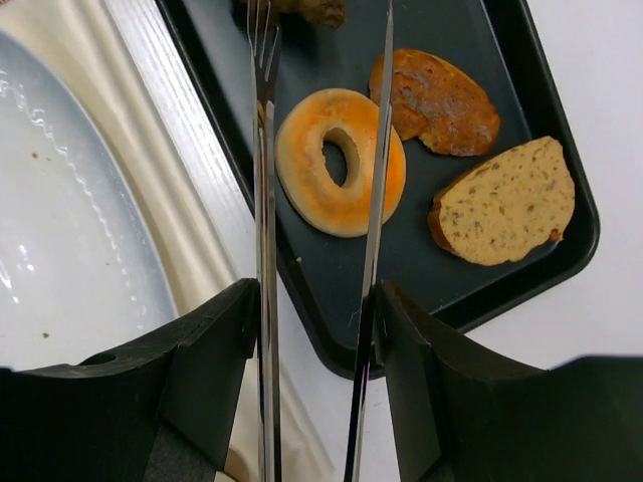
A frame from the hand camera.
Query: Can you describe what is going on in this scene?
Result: A gripper holding a fork and another long, thin metal utensil is over a dark tray with a ring-shaped item and some bread-like pieces on it. A pale plate sits on a cream cloth to the left of the tray.
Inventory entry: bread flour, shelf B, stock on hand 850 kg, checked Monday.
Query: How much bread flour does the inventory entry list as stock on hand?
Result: 850 kg
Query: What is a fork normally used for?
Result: It is used for picking up food and eating it.
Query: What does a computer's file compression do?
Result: It makes files take up less storage space by encoding their data more efficiently.
Query: What's the 3D distance the doughnut at (342, 161) to the spot at pixel (398, 250)? Give it in inches.
Result: 3.1 inches
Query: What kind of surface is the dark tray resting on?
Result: A pale, whitish surface
Query: Let me know whether the doughnut at (342, 161) is farther from the camera than 20 inches.
Result: no
